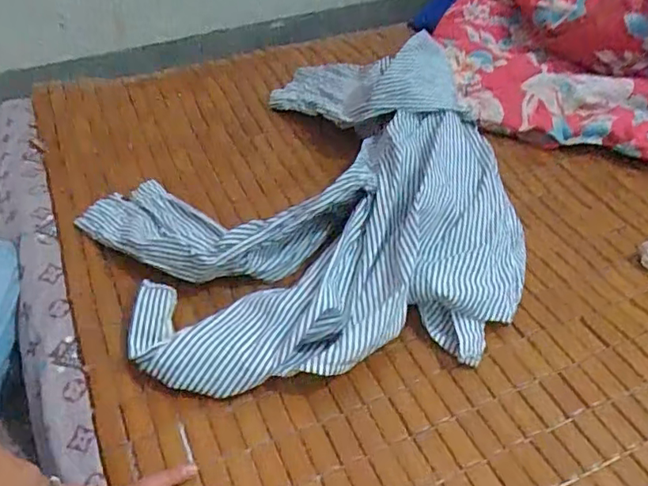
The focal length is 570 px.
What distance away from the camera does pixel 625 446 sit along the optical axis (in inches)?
19.09

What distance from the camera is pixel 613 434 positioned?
492mm

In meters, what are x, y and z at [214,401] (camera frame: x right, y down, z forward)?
(-0.095, 0.138, 0.491)

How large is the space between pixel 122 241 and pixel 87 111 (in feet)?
1.036

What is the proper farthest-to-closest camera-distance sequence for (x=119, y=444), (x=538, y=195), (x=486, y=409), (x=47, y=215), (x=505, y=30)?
(x=505, y=30) → (x=538, y=195) → (x=47, y=215) → (x=486, y=409) → (x=119, y=444)

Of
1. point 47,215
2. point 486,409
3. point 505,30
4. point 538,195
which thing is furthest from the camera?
point 505,30

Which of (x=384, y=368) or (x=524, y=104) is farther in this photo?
(x=524, y=104)

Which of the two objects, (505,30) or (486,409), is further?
(505,30)

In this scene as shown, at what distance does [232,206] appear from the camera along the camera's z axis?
0.740m

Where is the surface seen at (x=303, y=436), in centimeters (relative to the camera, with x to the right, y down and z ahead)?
(-1.8, 16.3, 47.9)

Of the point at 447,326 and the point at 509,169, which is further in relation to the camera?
the point at 509,169

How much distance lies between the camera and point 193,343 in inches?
19.63

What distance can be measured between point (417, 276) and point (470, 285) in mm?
54

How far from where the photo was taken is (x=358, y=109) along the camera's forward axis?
30.06 inches

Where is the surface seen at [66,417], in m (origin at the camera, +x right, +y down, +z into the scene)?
(-0.218, 0.148, 0.470)

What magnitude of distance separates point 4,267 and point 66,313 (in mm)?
93

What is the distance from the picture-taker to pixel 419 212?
576mm

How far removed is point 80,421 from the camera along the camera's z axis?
1.528ft

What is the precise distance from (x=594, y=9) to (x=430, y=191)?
1.656 feet

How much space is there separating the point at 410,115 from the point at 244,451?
0.440 meters

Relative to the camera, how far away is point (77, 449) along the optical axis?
0.453 metres

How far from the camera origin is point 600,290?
61.9cm

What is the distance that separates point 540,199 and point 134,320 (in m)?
0.519
